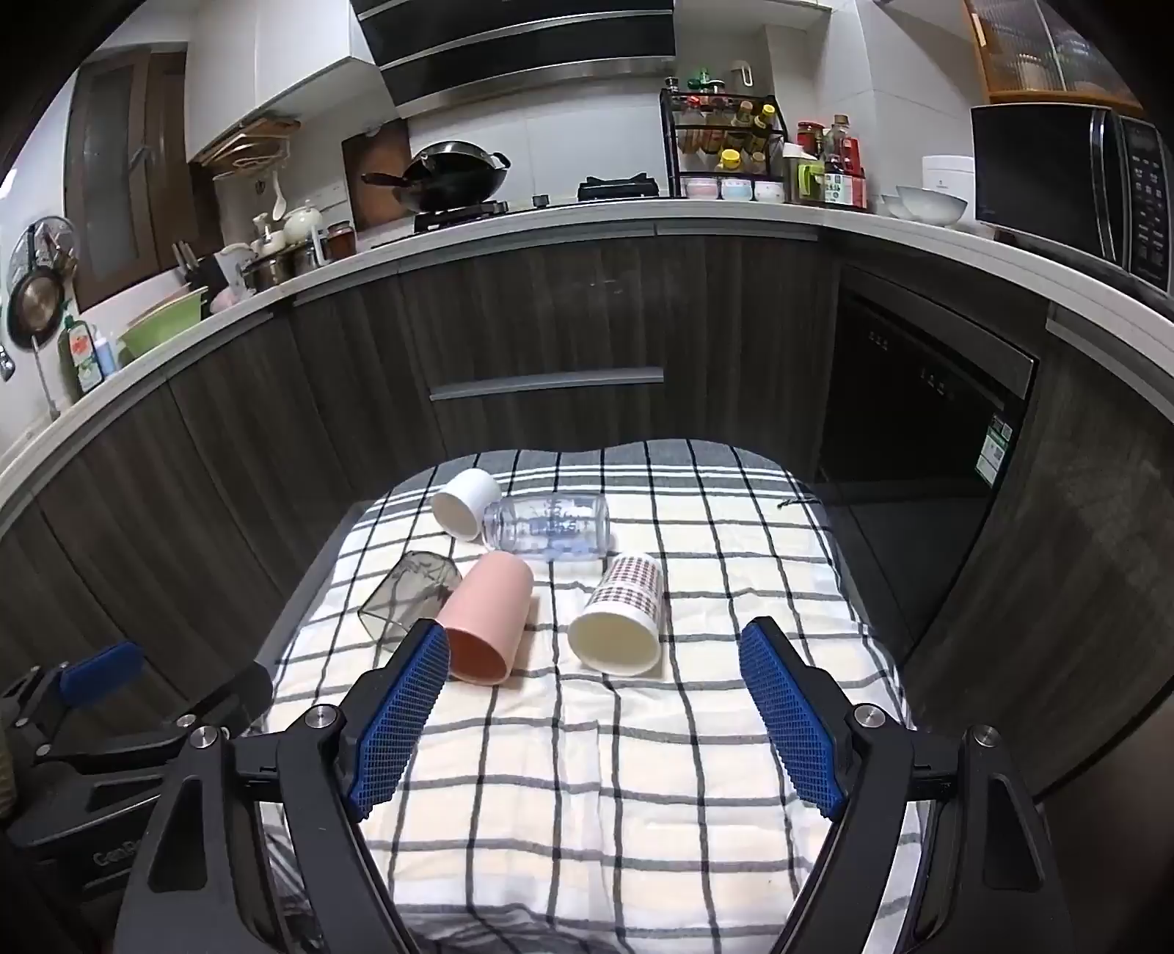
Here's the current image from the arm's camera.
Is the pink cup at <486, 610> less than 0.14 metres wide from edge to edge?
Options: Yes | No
Yes
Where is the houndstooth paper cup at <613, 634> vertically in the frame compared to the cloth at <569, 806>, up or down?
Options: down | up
up
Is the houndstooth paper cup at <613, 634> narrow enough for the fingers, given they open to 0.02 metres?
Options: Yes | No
No
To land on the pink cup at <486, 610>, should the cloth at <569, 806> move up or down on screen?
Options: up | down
up
